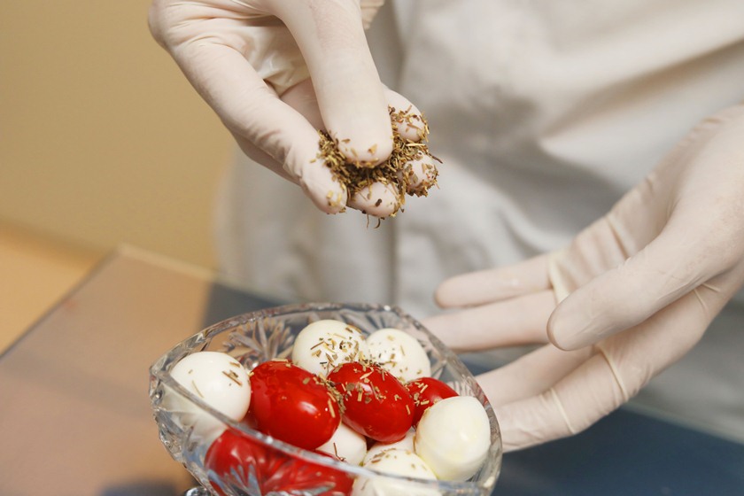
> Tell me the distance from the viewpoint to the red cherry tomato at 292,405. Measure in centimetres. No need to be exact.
Close to 35 cm.
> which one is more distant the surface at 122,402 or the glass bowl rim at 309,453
The surface at 122,402 is further away.
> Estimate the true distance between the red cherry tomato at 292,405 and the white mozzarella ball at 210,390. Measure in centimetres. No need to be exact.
3 cm or so.
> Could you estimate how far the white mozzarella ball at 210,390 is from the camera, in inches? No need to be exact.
14 in.
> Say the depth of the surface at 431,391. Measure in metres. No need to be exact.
It's 0.39 m away.
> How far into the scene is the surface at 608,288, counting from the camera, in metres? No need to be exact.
Looks like 0.40 m.
